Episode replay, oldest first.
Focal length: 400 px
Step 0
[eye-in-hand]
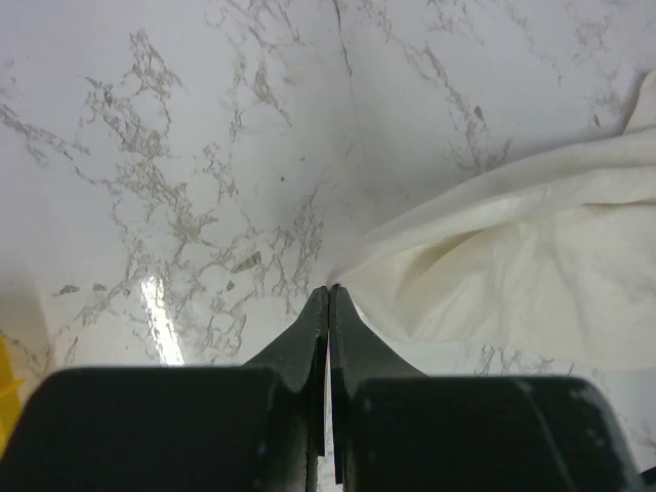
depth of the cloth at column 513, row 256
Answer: 329 mm.
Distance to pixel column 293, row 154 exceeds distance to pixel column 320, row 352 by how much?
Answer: by 228 mm
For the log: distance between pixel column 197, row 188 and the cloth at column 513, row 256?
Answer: They're about 257 mm apart.
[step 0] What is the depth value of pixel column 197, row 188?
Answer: Somewhere near 301 mm.
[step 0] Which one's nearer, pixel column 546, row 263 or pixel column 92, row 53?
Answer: Pixel column 92, row 53 sits closer.
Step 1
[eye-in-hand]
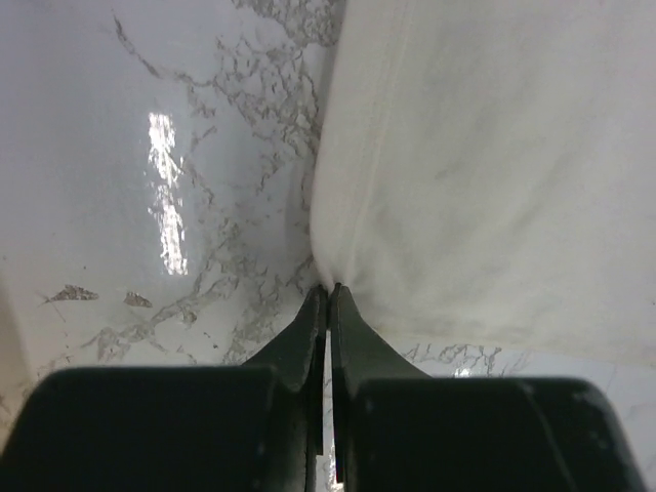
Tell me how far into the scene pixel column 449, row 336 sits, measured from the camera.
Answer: It's roughly 170 mm from the lens.
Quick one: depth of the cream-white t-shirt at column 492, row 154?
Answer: It's about 143 mm away.
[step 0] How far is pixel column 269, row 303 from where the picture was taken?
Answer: Maybe 316 mm.
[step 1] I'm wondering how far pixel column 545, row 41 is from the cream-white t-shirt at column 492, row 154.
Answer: Looks like 39 mm.
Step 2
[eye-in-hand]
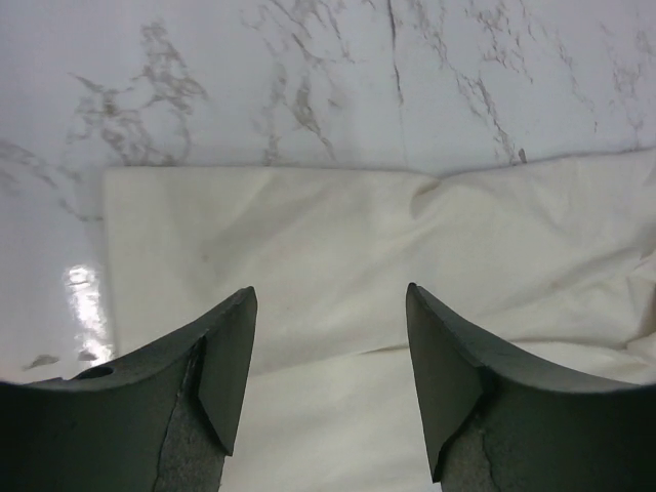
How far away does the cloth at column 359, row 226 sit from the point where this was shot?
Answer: The camera is 276 mm from the cloth at column 359, row 226.
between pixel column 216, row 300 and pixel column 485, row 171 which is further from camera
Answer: Pixel column 485, row 171 is the farther one.
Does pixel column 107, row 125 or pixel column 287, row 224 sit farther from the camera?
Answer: Looks like pixel column 287, row 224.
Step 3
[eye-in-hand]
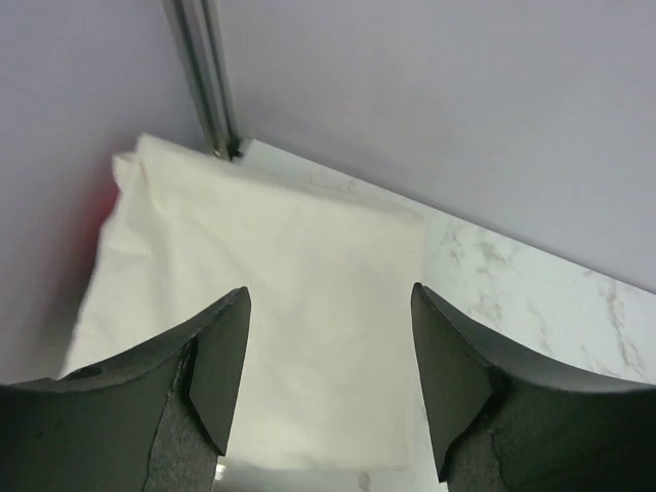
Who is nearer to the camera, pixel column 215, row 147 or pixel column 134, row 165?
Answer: That's pixel column 134, row 165.
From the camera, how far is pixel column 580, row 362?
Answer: The depth is 455 mm.
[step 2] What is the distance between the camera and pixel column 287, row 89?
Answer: It's 251 mm away.
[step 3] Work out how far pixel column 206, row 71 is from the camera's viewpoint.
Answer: Maybe 383 mm.
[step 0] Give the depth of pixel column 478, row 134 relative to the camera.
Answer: Pixel column 478, row 134 sits about 354 mm away.
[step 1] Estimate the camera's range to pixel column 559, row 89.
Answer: Somewhere near 139 mm.
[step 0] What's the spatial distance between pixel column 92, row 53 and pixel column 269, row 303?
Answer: Just about 221 mm.
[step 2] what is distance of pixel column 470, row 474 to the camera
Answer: Its depth is about 81 mm.
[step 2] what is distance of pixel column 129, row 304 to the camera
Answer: Estimated at 225 mm.
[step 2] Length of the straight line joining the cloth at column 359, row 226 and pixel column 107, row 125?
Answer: approx 161 mm
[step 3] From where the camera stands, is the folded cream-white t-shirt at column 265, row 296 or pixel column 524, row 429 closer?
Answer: Pixel column 524, row 429 is closer to the camera.
